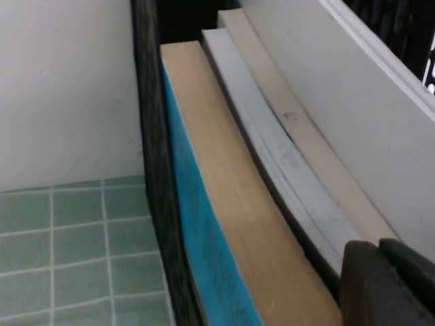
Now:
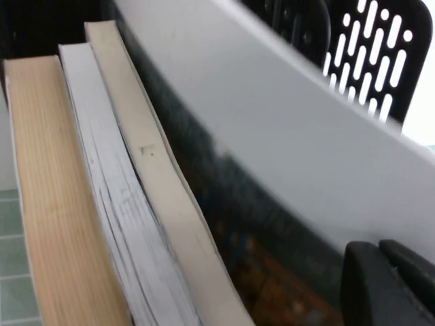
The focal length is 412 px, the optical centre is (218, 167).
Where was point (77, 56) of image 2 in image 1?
[219, 39]
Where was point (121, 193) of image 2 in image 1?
[279, 150]
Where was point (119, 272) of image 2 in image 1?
[291, 212]
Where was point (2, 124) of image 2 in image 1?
[118, 116]
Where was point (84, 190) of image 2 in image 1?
[243, 149]
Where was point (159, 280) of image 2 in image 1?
[328, 219]
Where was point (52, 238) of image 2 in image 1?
[226, 186]
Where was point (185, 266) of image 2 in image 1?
[348, 209]
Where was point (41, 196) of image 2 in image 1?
[210, 154]
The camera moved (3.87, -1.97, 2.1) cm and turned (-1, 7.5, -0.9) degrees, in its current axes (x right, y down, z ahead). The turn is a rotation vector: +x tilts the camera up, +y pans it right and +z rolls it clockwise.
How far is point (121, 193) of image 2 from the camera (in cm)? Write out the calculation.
In image 1: (279, 150)
Lens distortion: small
With the camera's turn undone = (279, 150) rotated by (1, -7.5, 0.9) degrees = (225, 144)
Parallax in x = 225 - 121 = 104 px
Pixels from centre = 225 - 218 = 7 px
Depth = (focal length · move right - pixels from centre · move ahead) / parallax = (412 · 3.87 - 7 · 2.1) / 104 = (1594.44 - 14.7) / 104 = 1579.74 / 104 = 15.2 cm
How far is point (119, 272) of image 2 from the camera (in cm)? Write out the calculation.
In image 1: (291, 212)
Lens distortion: small
With the camera's turn undone = (291, 212) rotated by (1, -7.5, 0.9) degrees = (236, 205)
Parallax in x = 236 - 119 = 117 px
Pixels from centre = 236 - 218 = 18 px
Depth = (focal length · move right - pixels from centre · move ahead) / parallax = (412 · 3.87 - 18 · 2.1) / 117 = (1594.44 - 37.8) / 117 = 1556.64 / 117 = 13.3 cm
